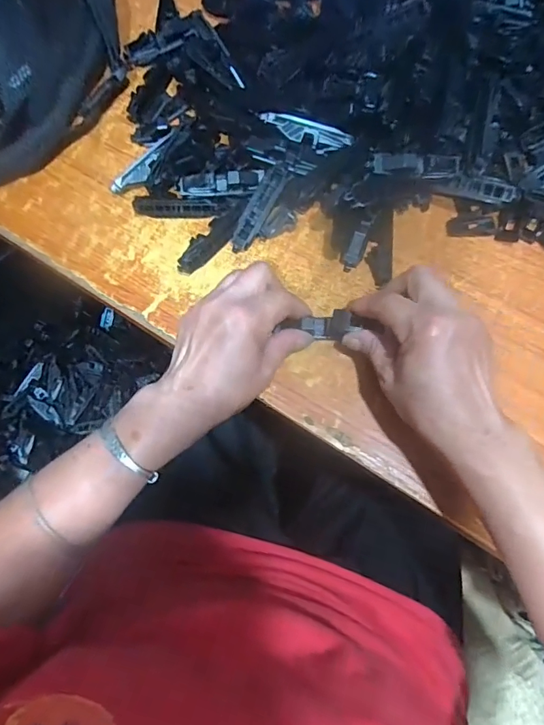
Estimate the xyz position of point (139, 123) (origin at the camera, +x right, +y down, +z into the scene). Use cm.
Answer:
(-12.7, -22.9, 43.2)

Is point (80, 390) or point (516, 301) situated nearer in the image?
point (516, 301)

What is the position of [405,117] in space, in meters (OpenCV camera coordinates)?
(0.111, -0.203, 0.375)

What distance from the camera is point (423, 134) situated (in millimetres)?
376

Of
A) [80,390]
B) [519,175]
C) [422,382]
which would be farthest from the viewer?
[80,390]

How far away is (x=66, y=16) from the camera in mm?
410

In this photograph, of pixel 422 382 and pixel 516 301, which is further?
pixel 516 301

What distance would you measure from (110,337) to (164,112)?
1.567ft

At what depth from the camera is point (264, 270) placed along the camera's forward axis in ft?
1.109

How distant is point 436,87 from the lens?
36.6 centimetres

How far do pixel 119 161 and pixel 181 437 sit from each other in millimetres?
284

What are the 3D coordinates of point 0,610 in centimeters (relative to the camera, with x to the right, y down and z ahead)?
(-17.2, 15.7, 28.0)

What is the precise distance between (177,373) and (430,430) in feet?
0.574

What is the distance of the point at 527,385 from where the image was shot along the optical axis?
1.216 feet

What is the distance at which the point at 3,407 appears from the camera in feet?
2.504

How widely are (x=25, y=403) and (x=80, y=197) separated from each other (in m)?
0.477

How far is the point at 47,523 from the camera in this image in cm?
29.1

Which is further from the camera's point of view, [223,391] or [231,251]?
[231,251]

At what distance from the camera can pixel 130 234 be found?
408mm

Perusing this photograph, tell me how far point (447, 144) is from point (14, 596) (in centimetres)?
46.5

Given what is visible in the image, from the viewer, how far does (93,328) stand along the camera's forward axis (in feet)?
2.719

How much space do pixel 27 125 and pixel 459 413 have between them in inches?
17.54

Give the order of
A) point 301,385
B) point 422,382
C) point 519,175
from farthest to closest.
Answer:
point 519,175 → point 301,385 → point 422,382
